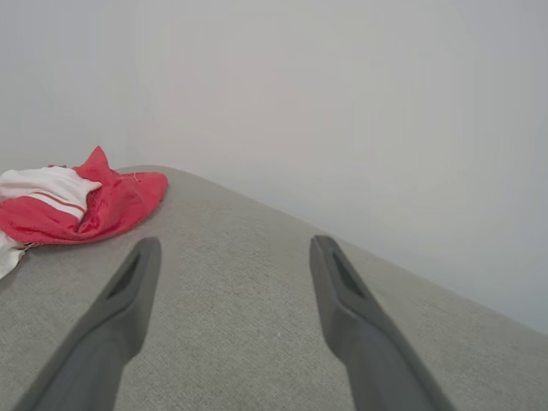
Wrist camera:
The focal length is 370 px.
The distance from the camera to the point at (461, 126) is 468 mm.
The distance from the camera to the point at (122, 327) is 77 mm.
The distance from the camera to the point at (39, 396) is 58 mm.
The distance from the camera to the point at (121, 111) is 803 mm.
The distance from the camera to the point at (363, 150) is 549 mm.
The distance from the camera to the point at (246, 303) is 333 mm.
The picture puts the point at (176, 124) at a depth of 739 mm.
